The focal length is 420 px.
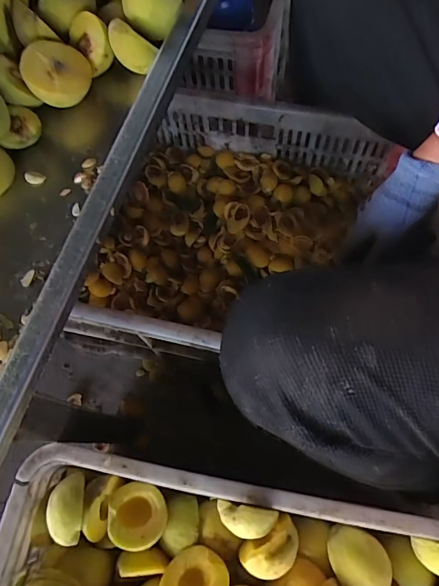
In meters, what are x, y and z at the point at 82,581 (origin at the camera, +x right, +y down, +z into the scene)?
(-0.135, 0.284, 0.411)

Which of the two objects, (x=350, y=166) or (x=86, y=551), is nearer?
(x=86, y=551)

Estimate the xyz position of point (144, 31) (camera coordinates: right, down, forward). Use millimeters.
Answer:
(-77, -268, 428)

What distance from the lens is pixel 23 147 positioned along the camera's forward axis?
1.374 feet

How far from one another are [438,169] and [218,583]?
17.08 inches

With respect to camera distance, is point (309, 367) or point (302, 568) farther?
point (302, 568)

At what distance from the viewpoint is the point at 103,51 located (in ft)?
1.406

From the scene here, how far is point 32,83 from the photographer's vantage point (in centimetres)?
39.7

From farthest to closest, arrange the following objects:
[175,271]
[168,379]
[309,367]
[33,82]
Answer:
[168,379] > [175,271] > [33,82] > [309,367]

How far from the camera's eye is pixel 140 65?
425 millimetres

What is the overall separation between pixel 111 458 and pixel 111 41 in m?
0.418

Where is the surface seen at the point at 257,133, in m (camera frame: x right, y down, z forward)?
(0.058, -0.243, 0.635)

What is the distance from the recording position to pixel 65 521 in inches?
15.93

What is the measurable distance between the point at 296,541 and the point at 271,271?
337mm

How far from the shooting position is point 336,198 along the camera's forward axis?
2.147ft

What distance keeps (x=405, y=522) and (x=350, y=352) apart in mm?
231

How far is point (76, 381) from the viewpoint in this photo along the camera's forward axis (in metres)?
0.736

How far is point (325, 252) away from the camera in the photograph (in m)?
0.589

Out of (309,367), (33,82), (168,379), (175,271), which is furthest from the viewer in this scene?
(168,379)

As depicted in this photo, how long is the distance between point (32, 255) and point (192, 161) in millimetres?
370

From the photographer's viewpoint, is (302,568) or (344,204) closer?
(302,568)

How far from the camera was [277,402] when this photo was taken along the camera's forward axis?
0.294m

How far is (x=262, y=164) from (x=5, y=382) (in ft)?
1.644
